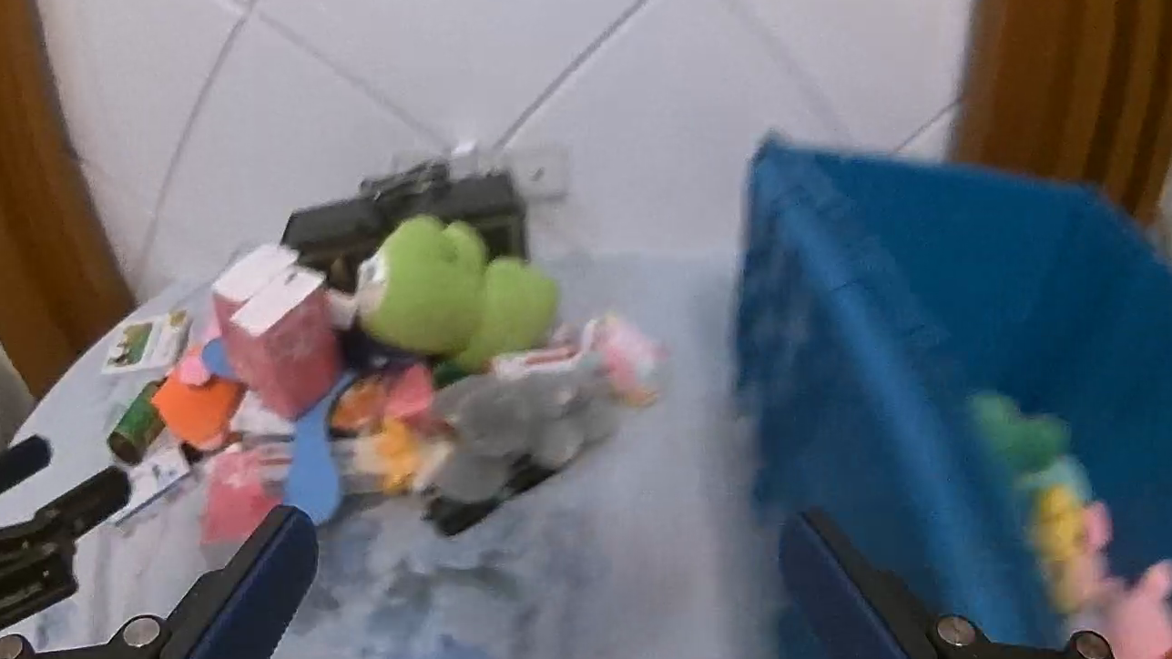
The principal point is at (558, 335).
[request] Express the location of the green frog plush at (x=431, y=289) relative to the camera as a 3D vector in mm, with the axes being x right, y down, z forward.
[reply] (-109, -52, 514)
